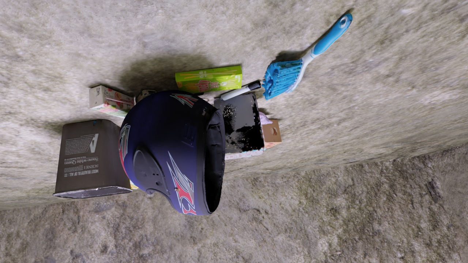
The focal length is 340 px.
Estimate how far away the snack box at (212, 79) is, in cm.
81.7
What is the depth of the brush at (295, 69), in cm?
75.7
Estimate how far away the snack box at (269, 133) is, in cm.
128.0
